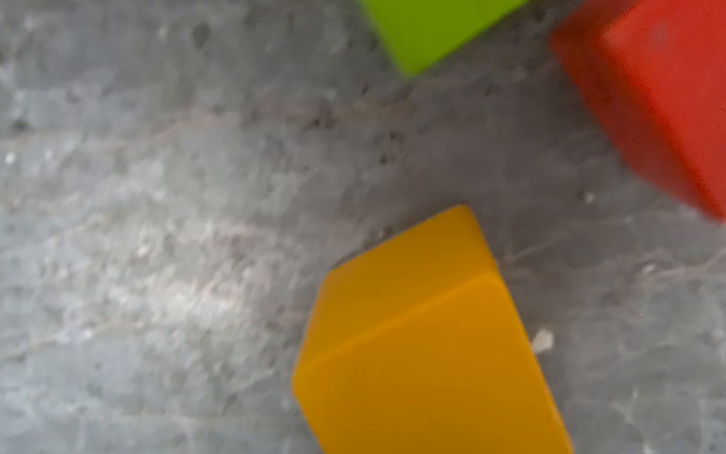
Say the depth of the yellow-orange cube at (430, 392).
(1) 3.7 centimetres
(2) 1.9 centimetres
(3) 7.4 centimetres
Answer: 3
I need the actual distance from point (517, 59) to the yellow-orange cube at (430, 392), not the on-screen one.
(1) 7.8 centimetres
(2) 11.9 centimetres
(3) 5.1 centimetres
(4) 18.1 centimetres
Answer: 3
I need the actual distance from point (279, 21) to point (624, 204), not the on-screen one.
(1) 6.7 centimetres
(2) 20.6 centimetres
(3) 3.8 centimetres
(4) 11.7 centimetres
Answer: 1
State how much farther from the camera point (603, 200) is than point (474, 415).
(1) 14.5 centimetres
(2) 2.0 centimetres
(3) 3.9 centimetres
(4) 7.5 centimetres
Answer: 2
Range to point (256, 375)?
(1) 21.6 centimetres
(2) 11.0 centimetres
Answer: 2
